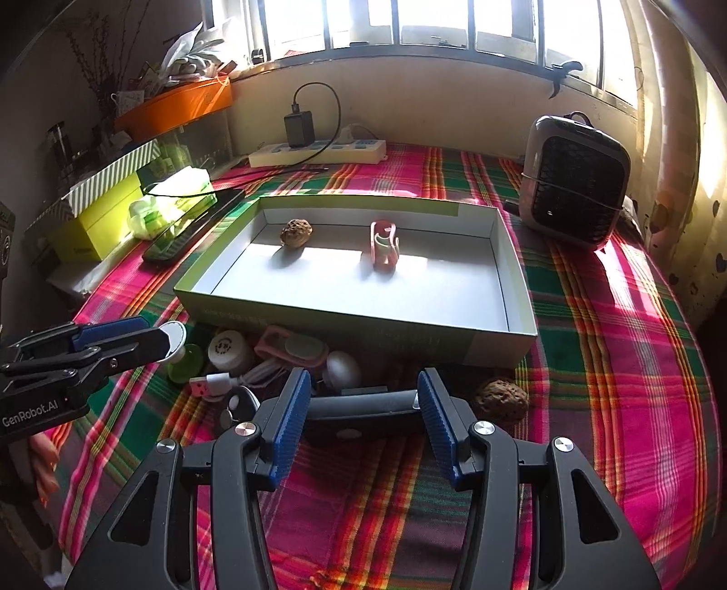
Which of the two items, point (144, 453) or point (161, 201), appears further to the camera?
point (161, 201)

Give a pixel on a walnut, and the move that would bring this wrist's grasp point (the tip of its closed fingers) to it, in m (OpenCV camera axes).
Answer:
[502,400], offset (0.067, 0.010, -0.012)

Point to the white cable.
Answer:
(226, 379)

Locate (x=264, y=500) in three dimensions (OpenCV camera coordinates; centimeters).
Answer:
(-5.0, 10.1, 11.2)

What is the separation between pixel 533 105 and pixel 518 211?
0.979 feet

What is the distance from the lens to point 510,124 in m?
0.393

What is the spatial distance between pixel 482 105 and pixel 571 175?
0.318 meters

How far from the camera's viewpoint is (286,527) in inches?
4.02

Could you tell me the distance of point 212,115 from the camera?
43.5 centimetres

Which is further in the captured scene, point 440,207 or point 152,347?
point 440,207

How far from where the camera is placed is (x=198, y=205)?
0.348m

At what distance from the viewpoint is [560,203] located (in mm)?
214

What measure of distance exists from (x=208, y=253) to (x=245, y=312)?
8.3cm

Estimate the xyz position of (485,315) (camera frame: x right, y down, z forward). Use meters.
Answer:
(0.088, 0.008, 0.185)

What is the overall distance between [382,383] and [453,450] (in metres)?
0.089

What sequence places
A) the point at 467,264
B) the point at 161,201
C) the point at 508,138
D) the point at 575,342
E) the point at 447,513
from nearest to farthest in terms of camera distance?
1. the point at 447,513
2. the point at 575,342
3. the point at 467,264
4. the point at 161,201
5. the point at 508,138

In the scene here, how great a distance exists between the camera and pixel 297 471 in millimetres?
124

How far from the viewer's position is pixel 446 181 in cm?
35.6

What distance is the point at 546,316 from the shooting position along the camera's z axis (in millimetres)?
181
